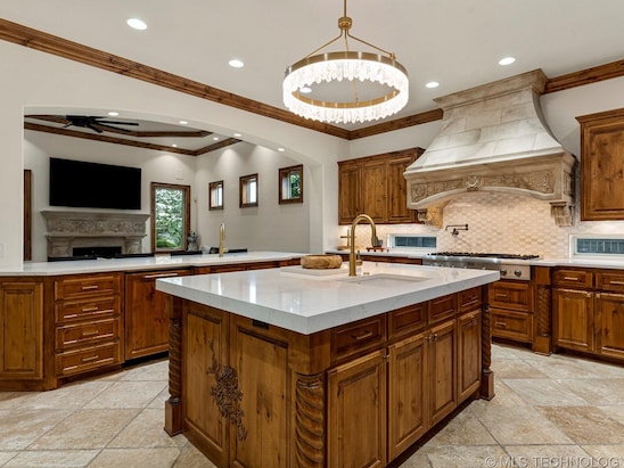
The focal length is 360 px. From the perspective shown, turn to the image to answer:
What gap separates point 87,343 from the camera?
10.7 ft

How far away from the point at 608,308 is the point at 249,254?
4259mm

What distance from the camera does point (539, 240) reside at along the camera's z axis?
163 inches

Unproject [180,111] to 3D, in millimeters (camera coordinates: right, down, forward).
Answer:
(-1494, -1403, 4170)

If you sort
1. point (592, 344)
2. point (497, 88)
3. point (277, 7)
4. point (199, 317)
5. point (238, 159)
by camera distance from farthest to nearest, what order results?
point (238, 159)
point (497, 88)
point (592, 344)
point (277, 7)
point (199, 317)

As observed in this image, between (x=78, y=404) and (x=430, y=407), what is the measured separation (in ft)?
8.43

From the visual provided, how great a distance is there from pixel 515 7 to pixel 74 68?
12.7 ft

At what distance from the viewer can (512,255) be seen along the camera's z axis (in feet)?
13.5

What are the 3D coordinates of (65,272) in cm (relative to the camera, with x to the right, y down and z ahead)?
(-204, 32, 309)

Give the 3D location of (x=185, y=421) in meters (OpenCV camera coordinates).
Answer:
(-0.78, 1.16, 2.27)

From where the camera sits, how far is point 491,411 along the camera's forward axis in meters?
2.50

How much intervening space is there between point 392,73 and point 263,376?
193 cm

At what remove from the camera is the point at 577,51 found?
3375 millimetres

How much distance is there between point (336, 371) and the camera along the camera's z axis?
1507mm

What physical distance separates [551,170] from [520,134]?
0.56 meters

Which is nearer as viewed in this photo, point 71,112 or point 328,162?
point 71,112

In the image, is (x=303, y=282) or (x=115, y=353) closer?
(x=303, y=282)

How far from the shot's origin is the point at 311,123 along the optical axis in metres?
5.61

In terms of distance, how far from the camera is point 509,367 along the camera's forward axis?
10.9ft

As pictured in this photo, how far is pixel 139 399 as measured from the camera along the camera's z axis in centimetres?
287

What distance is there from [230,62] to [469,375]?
11.9ft

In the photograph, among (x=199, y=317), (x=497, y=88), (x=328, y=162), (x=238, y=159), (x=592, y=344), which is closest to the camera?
(x=199, y=317)

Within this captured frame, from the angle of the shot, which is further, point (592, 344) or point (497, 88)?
point (497, 88)
